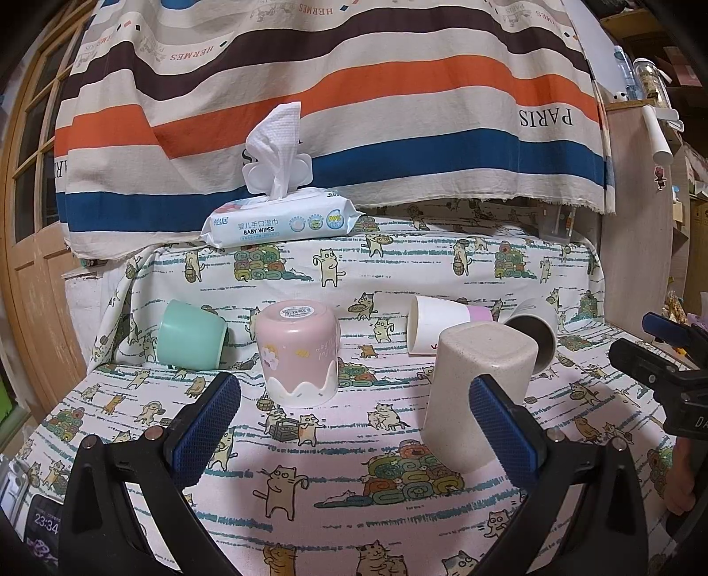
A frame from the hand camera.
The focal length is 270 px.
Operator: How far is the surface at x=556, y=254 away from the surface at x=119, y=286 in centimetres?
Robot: 74.9 cm
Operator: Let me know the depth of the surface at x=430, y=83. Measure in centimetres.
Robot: 32.8 cm
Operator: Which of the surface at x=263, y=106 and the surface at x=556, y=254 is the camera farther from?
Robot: the surface at x=556, y=254
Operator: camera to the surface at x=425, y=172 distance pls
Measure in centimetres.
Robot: 39.9 cm
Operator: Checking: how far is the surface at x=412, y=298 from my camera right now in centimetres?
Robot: 38.8 cm
